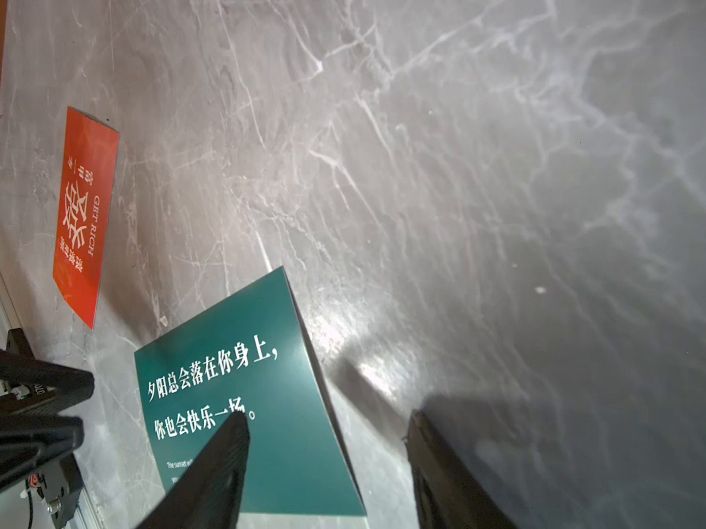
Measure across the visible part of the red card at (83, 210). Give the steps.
True size ≈ 14.4 cm
Opposite edges: (74, 311), (93, 120)
Size in pixels = √((93 - 74)² + (311 - 120)²) = 192 px
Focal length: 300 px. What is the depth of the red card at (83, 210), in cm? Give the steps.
Depth = focal length × true size / size in pixels = 300 × 14.4 / 192 = 22.5 cm
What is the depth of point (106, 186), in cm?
20.7
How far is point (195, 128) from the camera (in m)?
0.153
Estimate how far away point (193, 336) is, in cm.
16.2
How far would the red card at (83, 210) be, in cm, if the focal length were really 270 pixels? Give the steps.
Depth = focal length × true size / size in pixels = 270 × 14.4 / 192 = 20.2 cm
